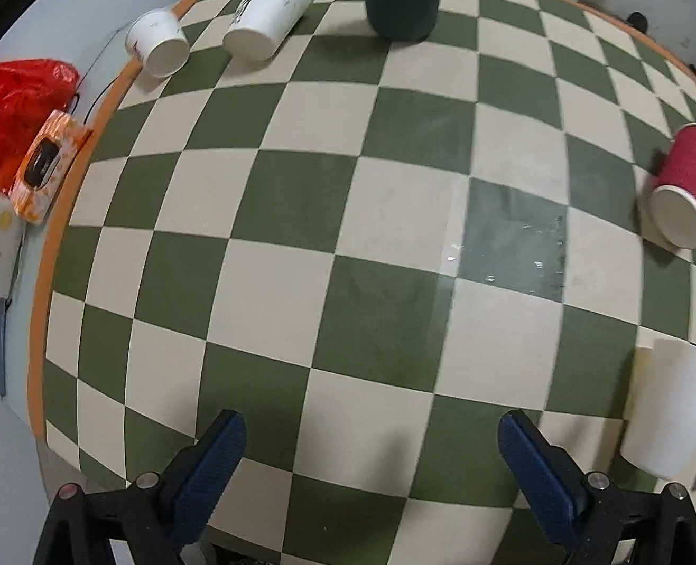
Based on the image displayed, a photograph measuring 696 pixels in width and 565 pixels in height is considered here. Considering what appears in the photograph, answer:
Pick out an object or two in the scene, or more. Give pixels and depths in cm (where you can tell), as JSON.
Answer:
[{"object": "red plastic bag", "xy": [3, 114]}, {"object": "plain white cup", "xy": [673, 407]}, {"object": "orange wipes pack", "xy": [46, 167]}, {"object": "checkered counter", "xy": [368, 256], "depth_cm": 20.7}]

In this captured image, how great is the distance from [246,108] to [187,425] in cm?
26.0

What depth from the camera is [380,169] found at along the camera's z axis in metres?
0.217

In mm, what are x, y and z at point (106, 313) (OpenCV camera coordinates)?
(-215, 20, 229)

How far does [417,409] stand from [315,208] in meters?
0.147

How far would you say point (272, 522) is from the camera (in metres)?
0.182

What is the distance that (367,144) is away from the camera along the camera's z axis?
22.2 centimetres

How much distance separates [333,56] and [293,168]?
5.04 inches

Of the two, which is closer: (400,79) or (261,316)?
(261,316)

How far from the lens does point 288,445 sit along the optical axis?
192mm

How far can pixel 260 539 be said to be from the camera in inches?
7.09

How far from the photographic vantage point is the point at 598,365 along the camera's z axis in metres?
0.174

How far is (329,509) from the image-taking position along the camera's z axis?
0.591ft

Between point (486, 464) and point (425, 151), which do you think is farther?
point (425, 151)

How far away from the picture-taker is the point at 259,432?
196mm

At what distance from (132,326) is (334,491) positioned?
20.1cm

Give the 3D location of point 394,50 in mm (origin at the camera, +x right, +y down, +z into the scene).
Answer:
(37, -213, 238)
